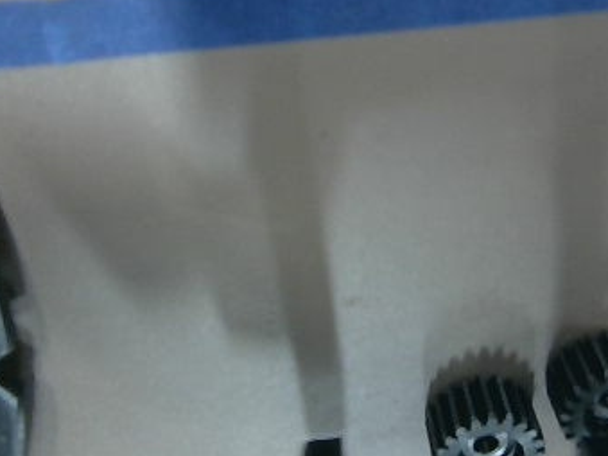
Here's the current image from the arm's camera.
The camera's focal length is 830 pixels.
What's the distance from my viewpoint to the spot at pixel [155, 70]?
125 millimetres
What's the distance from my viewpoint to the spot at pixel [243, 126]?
130 millimetres
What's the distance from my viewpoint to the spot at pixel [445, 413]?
157 millimetres
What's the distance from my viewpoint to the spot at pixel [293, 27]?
122 millimetres
